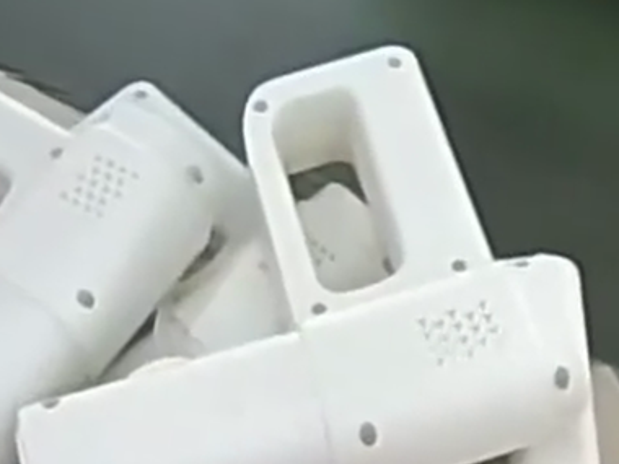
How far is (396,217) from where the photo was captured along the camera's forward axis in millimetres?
519

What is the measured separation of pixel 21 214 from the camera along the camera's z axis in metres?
0.523

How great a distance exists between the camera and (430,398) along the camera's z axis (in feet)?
1.494

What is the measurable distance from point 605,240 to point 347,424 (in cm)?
46.6

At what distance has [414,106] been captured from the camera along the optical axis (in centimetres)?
54.3

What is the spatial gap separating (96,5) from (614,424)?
440mm

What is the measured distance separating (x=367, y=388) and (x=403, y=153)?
4.68 inches

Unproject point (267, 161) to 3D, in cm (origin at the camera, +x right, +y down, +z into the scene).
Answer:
(-1.7, -2.9, 53.1)

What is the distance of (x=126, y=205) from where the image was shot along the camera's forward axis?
514 mm

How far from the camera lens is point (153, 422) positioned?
441 mm

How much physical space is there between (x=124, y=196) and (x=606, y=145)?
0.447 m

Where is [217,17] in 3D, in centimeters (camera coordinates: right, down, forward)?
(-6.0, -14.0, 83.7)

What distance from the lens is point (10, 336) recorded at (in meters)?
0.487

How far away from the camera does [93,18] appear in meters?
0.810

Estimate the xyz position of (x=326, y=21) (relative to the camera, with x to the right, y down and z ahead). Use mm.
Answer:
(12, -140, 852)

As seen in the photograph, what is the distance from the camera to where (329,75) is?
54.9cm

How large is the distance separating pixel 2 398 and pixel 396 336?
0.490 ft

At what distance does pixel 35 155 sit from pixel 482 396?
22.3 cm
